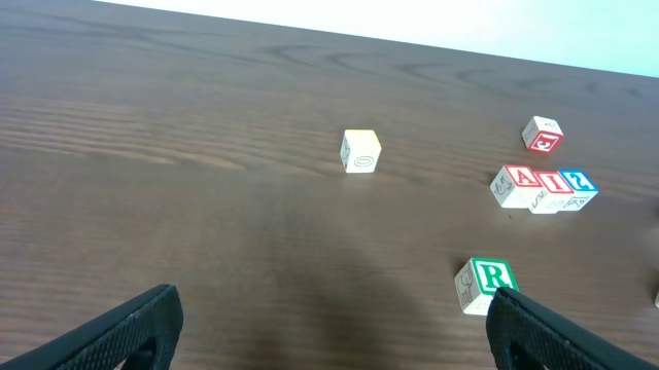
Q1. would 8 centimetres of forward travel leave the gripper short of the red-and-white block at 557,193
(yes/no)
A1. Yes.

Q2. For the next grasp on the red-and-white block at 557,193, shift left or shift right?
A2. Right.

Q3. Need to know: does aligning with the cube at 541,134 require a leftward move of the jaws? (yes/no)
A3. No.

Q4. tcp to the cube at 541,134 along the approach axis, how far
A4. 30.5 centimetres.

